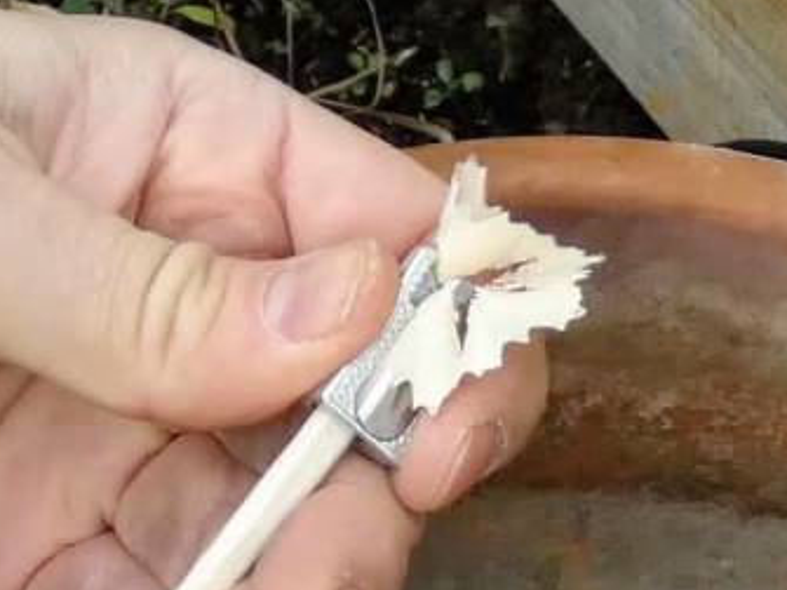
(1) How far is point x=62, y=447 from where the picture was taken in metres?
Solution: 0.512
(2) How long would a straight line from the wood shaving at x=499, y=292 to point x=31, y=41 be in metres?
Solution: 0.069
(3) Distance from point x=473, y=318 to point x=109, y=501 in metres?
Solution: 0.067
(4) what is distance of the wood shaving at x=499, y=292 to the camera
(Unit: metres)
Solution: 0.475
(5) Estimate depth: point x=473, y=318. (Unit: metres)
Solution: 0.474
